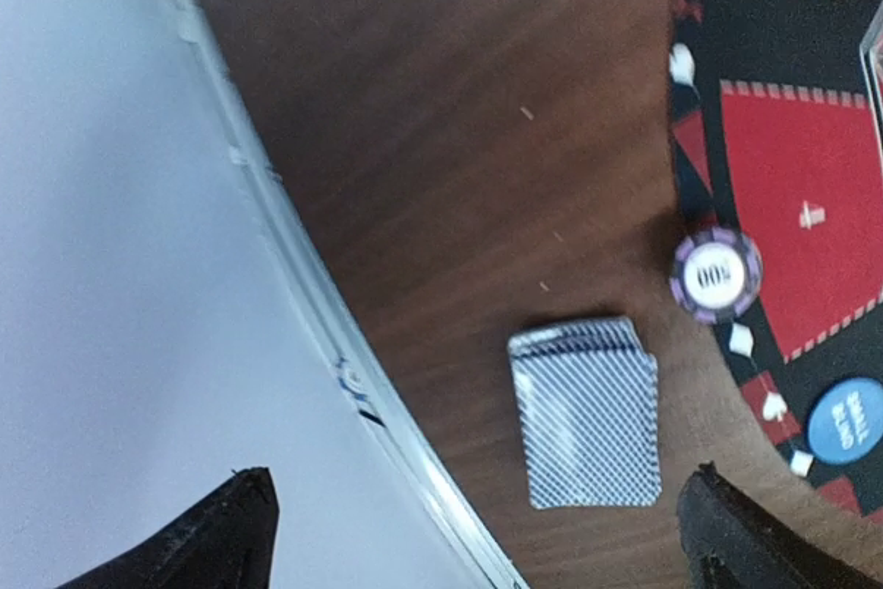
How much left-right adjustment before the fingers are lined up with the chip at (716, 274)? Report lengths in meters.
0.101 to the right
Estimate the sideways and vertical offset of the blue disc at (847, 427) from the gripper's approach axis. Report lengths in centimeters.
19.1 to the right and 7.7 down
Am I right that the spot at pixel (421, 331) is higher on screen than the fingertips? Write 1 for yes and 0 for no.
1
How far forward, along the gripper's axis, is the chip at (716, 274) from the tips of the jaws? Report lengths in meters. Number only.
0.110
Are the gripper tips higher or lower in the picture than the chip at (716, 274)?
lower
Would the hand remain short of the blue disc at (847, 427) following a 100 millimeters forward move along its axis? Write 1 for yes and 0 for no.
0
